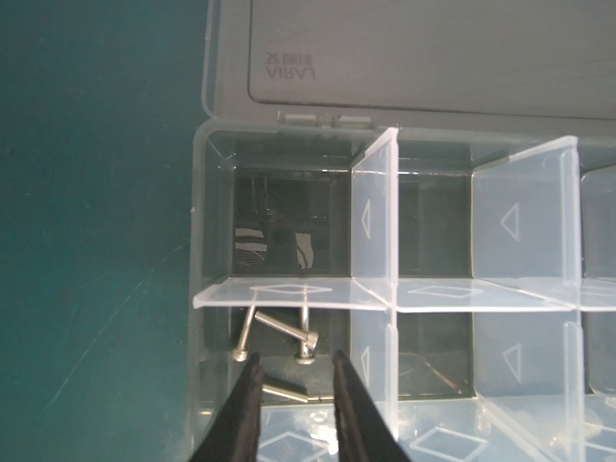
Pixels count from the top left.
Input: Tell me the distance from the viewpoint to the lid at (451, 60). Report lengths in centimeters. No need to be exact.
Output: About 15 centimeters.
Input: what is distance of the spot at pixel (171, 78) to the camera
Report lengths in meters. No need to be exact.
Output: About 0.14 meters.
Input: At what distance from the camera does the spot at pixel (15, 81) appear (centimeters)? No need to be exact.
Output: About 13 centimeters.
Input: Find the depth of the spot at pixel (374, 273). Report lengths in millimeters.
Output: About 113 millimeters.
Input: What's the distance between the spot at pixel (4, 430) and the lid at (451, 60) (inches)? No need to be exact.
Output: About 12 inches.
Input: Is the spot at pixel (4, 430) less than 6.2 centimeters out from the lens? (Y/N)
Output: N.
